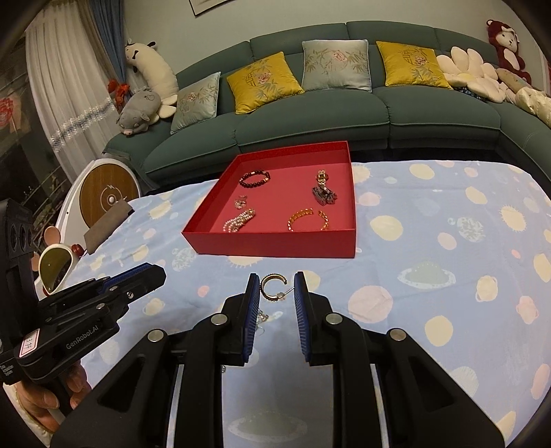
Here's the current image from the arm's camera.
range to point (360, 202):
0.310 meters.
point (263, 87) depth value:
1.066 meters.
point (246, 353) camera range:
0.069 meters.
